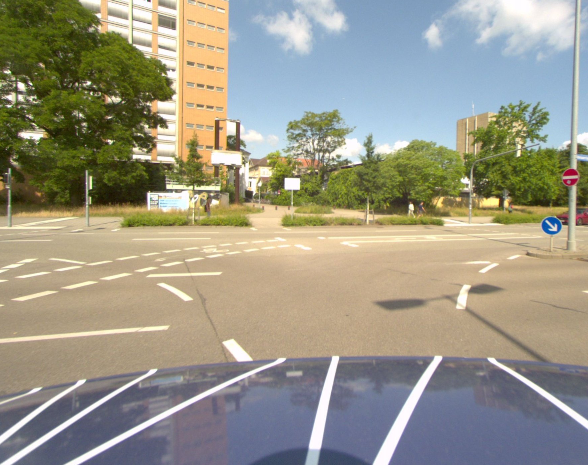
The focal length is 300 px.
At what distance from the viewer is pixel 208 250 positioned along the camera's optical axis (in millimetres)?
11580

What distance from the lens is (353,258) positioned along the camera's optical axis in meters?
8.76

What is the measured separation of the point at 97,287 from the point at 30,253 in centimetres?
646

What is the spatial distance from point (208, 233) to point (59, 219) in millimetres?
14026

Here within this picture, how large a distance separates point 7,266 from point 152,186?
97.3ft

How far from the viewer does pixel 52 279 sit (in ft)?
25.1

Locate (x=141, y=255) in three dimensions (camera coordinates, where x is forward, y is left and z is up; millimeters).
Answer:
(10548, 4718, -685)

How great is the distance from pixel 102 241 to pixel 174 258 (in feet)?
22.2

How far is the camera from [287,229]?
2045 centimetres

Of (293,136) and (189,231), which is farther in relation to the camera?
(293,136)

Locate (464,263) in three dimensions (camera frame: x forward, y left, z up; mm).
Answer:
(7921, -4745, -861)

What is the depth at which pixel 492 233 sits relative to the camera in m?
16.5

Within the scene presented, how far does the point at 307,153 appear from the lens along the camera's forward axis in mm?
54466

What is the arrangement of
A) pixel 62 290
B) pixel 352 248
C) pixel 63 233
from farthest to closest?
pixel 63 233 > pixel 352 248 > pixel 62 290

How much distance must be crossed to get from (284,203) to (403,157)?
2942 cm

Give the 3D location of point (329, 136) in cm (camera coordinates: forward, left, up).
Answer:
(5637, -716, 1828)

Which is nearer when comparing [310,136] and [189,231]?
[189,231]

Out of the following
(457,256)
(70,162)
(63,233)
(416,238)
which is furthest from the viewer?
(70,162)

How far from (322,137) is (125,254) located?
50382 mm

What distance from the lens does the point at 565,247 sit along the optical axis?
995 cm

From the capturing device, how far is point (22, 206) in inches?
1282

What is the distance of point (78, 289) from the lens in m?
6.69

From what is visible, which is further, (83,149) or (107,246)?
(83,149)
